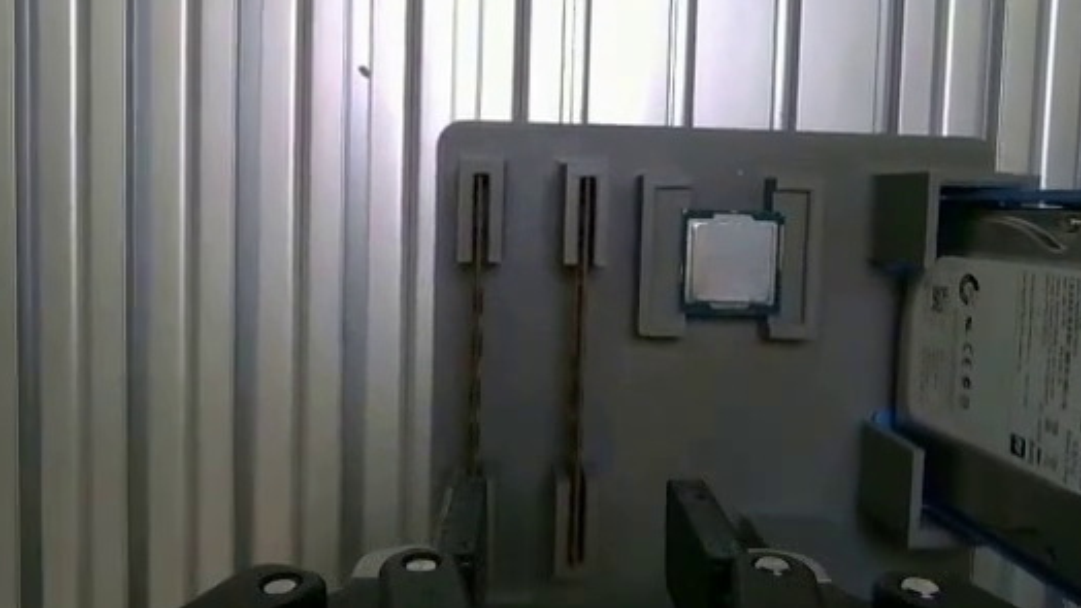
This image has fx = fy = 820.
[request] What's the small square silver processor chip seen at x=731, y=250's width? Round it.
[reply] approximately 3 cm
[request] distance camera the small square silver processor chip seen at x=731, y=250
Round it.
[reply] approximately 28 cm
